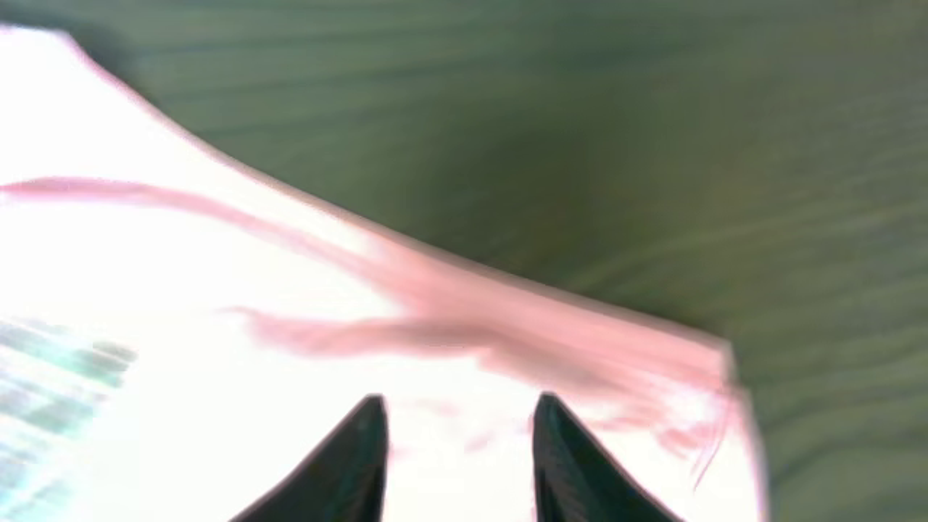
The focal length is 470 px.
In the pointing direction, the distance still to close between the jaws and the pink T-shirt at [268, 309] is seven centimetres.
Compared with the fingertips, the pink T-shirt at [268, 309] sits off to the side by seven centimetres left.
The sideways correction needed to align the end effector with the patterned cloth at [63, 369] is fourteen centimetres left.
The camera is separated from the patterned cloth at [63, 369] by sixteen centimetres.
